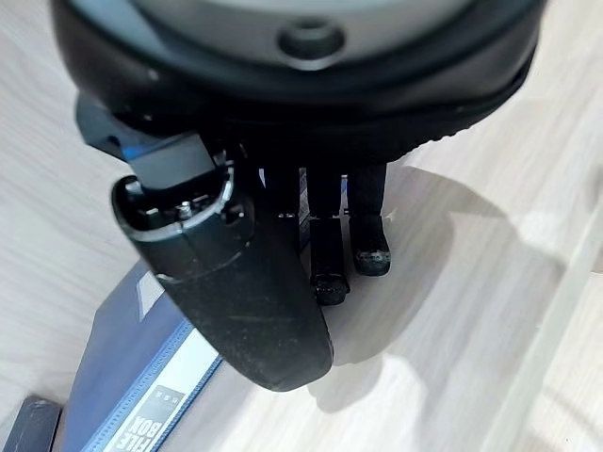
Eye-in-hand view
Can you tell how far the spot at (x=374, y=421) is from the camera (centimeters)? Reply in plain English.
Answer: The camera is 8.9 cm from the spot at (x=374, y=421).
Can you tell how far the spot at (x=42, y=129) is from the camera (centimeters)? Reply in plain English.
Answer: The camera is 26.6 cm from the spot at (x=42, y=129).
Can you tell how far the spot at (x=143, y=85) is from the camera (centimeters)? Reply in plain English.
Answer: The camera is 4.9 cm from the spot at (x=143, y=85).
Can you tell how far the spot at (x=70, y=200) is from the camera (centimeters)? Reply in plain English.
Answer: The camera is 28.7 cm from the spot at (x=70, y=200).
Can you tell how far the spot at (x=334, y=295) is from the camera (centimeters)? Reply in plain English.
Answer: The camera is 12.1 cm from the spot at (x=334, y=295).
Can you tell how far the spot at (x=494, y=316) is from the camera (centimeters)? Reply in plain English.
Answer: The camera is 8.5 cm from the spot at (x=494, y=316).
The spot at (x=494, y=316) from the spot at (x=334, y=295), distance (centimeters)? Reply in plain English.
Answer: Roughly 5.7 cm in a straight line.
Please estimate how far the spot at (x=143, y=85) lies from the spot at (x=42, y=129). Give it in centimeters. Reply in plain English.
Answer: About 31.4 cm.
